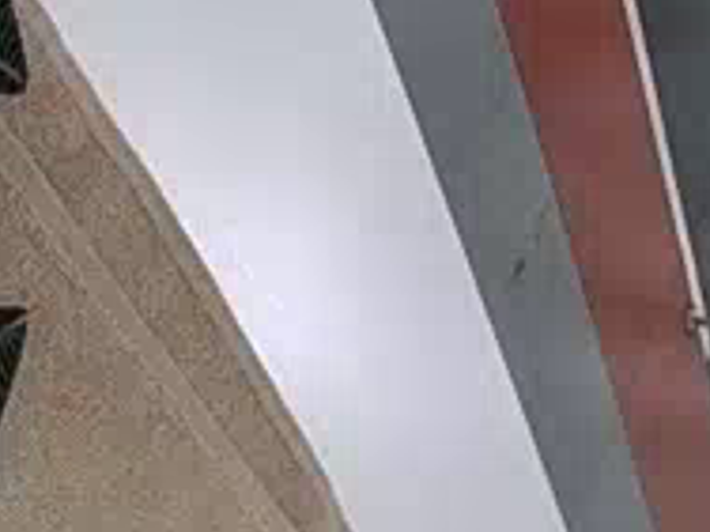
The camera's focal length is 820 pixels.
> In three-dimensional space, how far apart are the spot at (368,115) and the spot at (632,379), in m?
About 2.729 m, straight-line.
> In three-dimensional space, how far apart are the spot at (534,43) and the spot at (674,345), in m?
About 1.540 m, straight-line.
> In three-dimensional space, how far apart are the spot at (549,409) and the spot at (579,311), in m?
About 0.340 m, straight-line.
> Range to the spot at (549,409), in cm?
The camera is 236.6 cm from the spot at (549,409).
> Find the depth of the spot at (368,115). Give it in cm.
About 36.1 cm from the camera.
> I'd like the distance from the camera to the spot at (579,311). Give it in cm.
Close to 252.9 cm.
